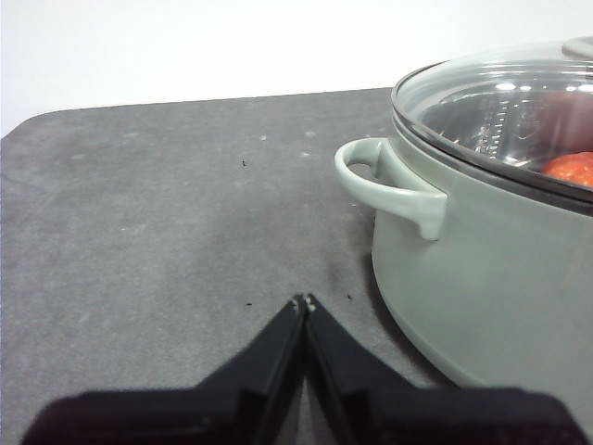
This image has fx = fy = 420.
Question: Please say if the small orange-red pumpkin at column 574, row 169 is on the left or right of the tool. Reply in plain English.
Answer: My answer: right.

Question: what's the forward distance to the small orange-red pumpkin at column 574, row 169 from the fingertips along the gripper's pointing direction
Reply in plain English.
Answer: About 14.4cm along the axis.

